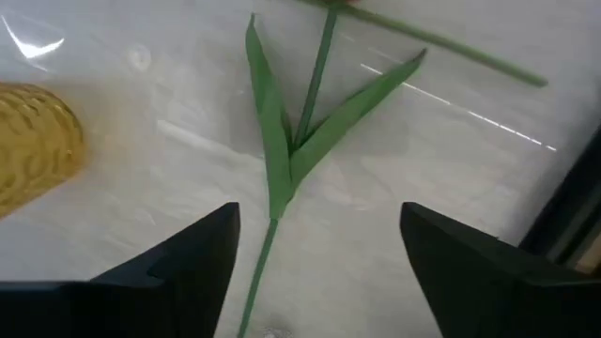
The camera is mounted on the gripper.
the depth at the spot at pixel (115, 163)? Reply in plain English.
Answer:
18.4 cm, roughly.
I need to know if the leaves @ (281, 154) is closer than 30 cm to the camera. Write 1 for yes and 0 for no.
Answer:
1
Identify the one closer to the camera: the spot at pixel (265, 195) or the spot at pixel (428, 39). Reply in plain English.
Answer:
I'd say the spot at pixel (428, 39).
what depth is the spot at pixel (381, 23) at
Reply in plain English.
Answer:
Close to 15.6 cm.
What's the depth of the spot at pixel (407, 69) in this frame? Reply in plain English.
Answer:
I'd estimate 16.0 cm.
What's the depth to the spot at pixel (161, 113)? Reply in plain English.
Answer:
17.4 cm, roughly.
